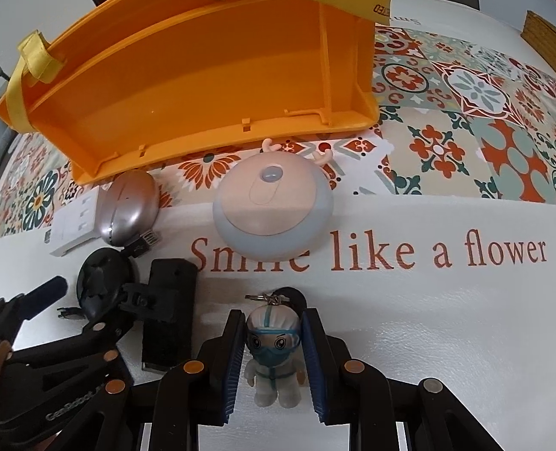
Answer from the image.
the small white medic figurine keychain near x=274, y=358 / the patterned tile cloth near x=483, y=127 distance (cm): 25.8
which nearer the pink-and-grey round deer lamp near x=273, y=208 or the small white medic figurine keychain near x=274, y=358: small white medic figurine keychain
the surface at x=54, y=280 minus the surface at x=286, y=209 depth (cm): 2.1
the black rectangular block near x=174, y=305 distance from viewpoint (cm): 11.9
